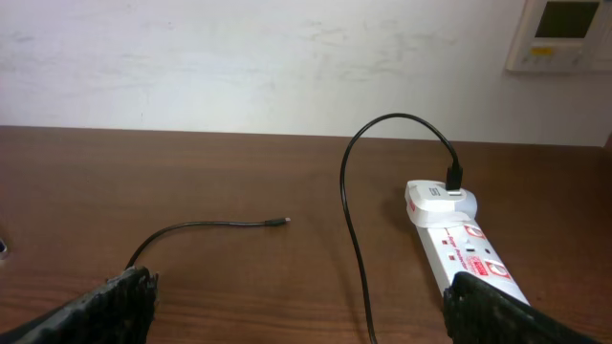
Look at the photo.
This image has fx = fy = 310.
measured depth of the spot at (252, 108) (inches)	23.9
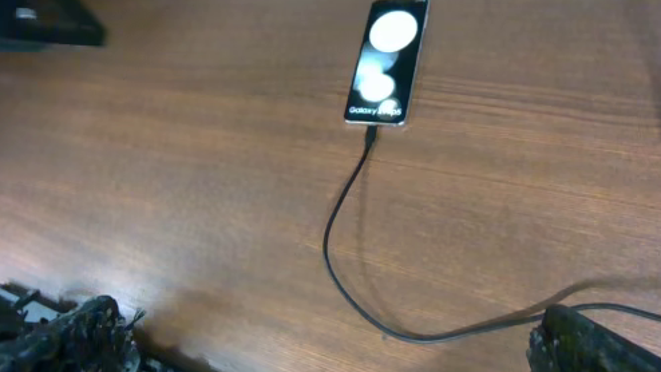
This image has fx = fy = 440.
measured depth of the spot at (414, 63) (inches)	18.6
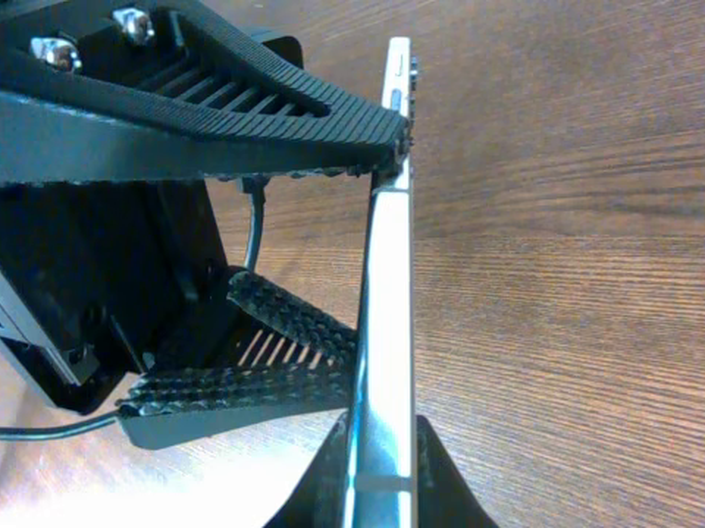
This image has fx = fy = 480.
measured depth of the spot at (105, 294) (inches)	5.2
